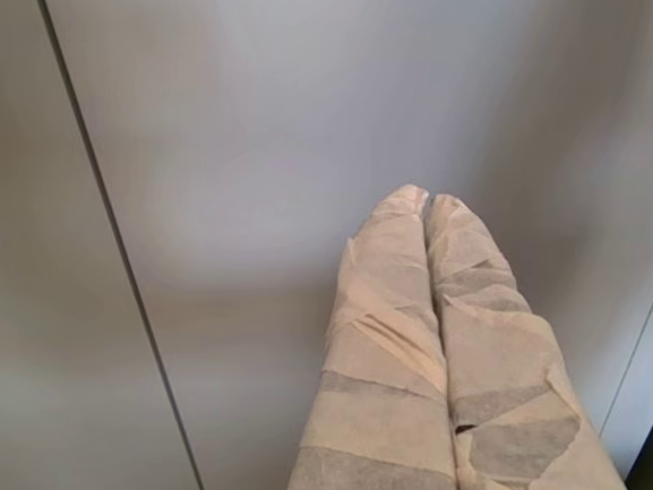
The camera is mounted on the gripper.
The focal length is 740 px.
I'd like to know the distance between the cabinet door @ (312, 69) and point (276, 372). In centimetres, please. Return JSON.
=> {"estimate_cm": 30.4}
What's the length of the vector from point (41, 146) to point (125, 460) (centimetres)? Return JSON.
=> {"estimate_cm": 37.1}
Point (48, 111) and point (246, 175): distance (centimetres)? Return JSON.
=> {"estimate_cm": 12.8}
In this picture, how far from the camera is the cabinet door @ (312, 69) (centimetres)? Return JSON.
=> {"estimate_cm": 45.2}
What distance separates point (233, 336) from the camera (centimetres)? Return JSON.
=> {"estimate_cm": 61.3}
